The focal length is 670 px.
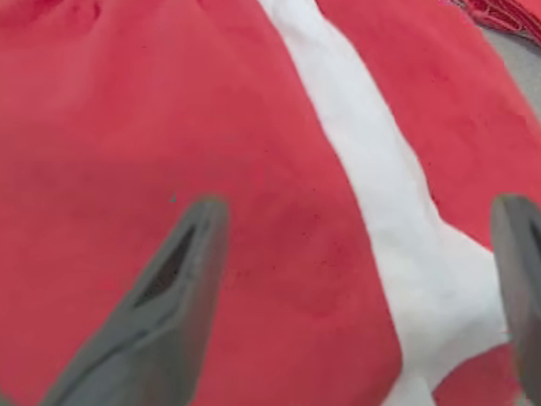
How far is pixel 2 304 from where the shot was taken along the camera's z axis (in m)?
0.16

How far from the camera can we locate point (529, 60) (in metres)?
0.40

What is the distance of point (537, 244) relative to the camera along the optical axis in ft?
0.29

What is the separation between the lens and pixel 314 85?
16.8 cm

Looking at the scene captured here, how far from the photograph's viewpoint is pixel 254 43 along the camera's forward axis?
0.17 meters

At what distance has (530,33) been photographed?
0.37 m
